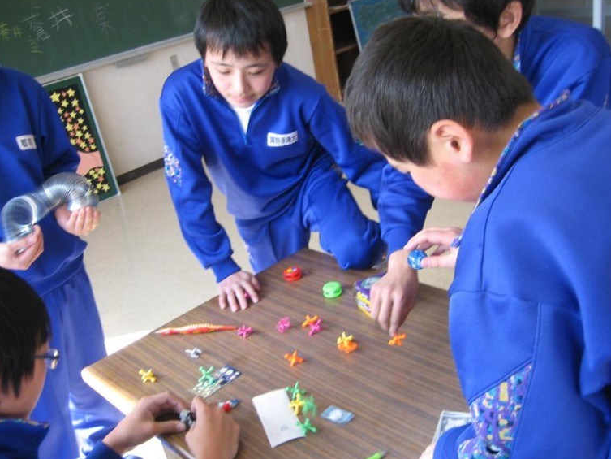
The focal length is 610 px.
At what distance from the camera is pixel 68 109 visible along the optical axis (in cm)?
387

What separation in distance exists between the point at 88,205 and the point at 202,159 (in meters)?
0.38

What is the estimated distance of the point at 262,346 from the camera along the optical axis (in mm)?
1185

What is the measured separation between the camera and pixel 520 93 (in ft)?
2.47

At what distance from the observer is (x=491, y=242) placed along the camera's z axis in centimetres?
66

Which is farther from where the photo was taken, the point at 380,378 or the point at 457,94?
the point at 380,378

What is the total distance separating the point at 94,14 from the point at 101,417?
2.86m

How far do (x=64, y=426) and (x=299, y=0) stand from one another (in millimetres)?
4150

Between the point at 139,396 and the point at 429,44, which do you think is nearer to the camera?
the point at 429,44

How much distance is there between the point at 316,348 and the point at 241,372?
0.15 m

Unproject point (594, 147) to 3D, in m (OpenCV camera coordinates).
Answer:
(0.32, -0.09, 0.67)

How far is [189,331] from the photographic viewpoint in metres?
1.27

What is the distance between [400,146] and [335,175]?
3.29ft

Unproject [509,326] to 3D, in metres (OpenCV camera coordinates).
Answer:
(0.21, 0.10, 0.64)

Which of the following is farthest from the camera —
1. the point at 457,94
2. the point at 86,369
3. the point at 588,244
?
the point at 86,369

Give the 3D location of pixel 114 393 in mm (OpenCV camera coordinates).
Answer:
(-356, 306, 1142)

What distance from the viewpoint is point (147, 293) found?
2984 millimetres

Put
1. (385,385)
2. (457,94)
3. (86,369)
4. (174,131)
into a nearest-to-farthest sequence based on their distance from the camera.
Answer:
(457,94) < (385,385) < (86,369) < (174,131)

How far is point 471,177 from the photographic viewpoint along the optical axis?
2.54 ft

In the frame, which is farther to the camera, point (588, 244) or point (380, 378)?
point (380, 378)

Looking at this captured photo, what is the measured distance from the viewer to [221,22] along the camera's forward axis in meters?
1.50

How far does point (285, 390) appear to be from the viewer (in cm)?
105

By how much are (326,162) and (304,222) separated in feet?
0.65
